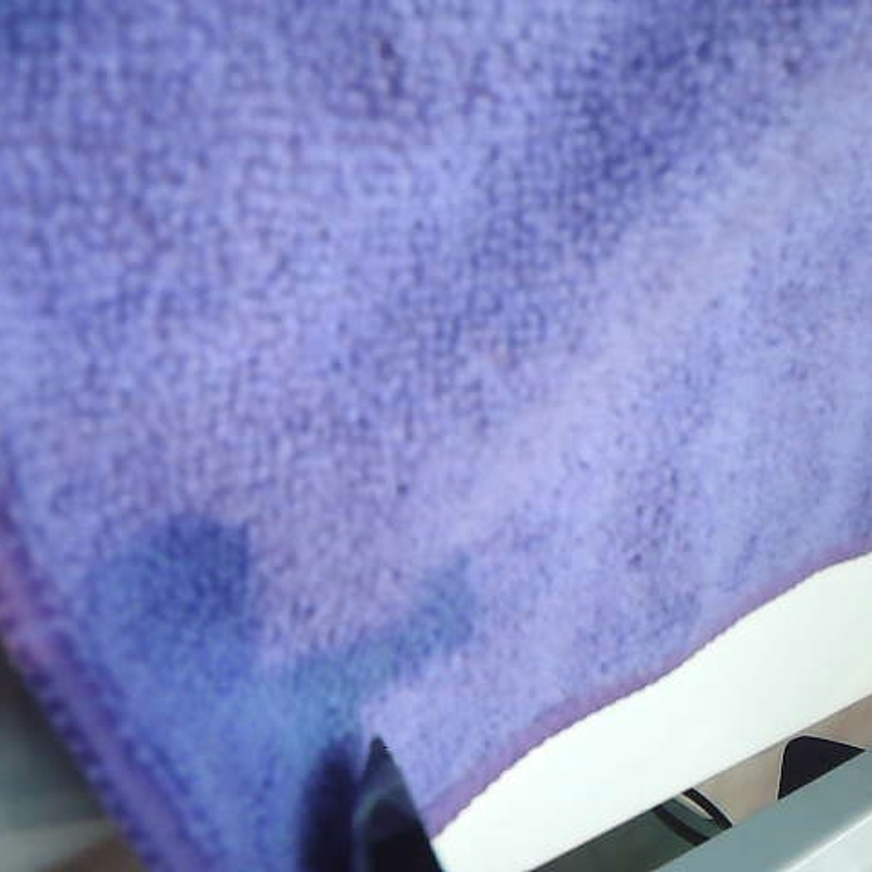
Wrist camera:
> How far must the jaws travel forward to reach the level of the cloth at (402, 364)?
1.7 cm.
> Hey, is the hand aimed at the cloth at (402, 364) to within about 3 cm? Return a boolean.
False
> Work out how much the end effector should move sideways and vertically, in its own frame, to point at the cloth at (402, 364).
0.9 cm right; 4.3 cm up.
